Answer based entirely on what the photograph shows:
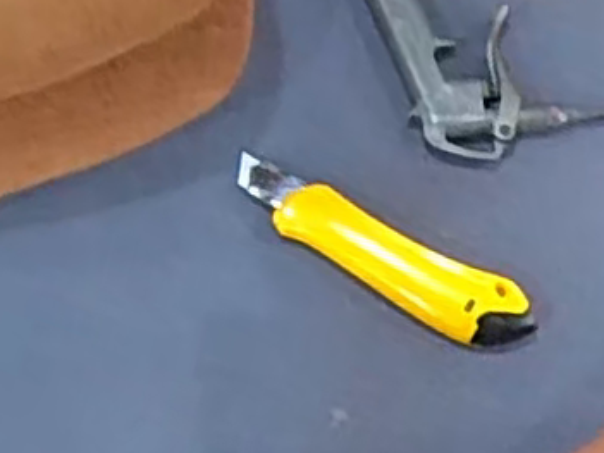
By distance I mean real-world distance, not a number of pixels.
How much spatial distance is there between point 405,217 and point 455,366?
0.266ft

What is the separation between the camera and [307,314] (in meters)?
0.556

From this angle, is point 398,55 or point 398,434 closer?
point 398,434

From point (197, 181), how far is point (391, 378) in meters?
0.145

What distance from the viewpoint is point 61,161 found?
554 mm

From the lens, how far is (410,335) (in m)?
0.548

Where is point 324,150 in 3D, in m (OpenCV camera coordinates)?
(0.012, -0.040, 0.584)

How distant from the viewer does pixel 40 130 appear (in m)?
0.544

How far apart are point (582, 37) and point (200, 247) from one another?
238 millimetres

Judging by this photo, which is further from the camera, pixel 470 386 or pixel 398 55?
pixel 398 55

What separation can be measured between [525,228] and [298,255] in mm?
118

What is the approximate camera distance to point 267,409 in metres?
0.543

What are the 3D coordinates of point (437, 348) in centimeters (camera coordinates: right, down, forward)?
(6.7, 6.0, 54.3)

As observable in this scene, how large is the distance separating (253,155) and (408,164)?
0.081 m

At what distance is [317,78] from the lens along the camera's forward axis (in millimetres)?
603

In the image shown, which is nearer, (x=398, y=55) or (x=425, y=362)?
(x=425, y=362)

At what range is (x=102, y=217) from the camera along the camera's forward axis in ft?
1.910

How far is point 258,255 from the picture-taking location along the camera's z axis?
56.7 centimetres

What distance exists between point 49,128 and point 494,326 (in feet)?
0.777

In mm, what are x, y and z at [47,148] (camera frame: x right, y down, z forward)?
(-123, -37, 549)

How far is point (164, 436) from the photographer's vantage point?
21.37 inches
